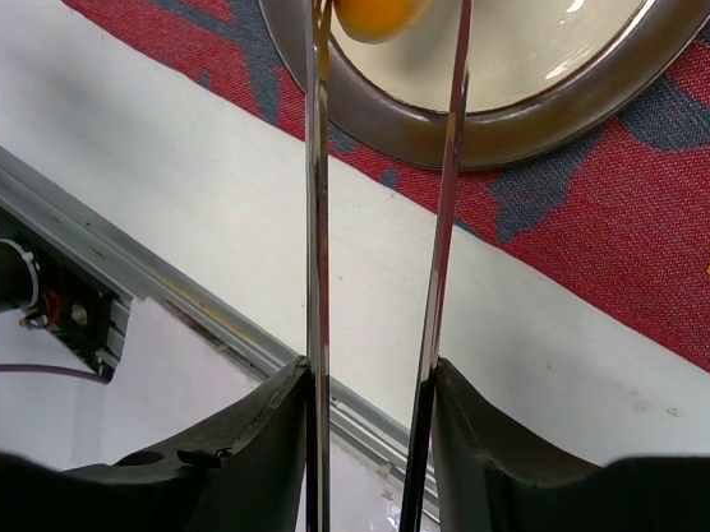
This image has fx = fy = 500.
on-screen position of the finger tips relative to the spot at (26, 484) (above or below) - Above.
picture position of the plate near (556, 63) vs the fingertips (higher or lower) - Higher.
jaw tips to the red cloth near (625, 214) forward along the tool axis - 10 cm.
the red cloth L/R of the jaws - Right.
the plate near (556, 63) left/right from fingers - Right 8 cm.
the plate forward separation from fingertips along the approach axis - 14 cm.
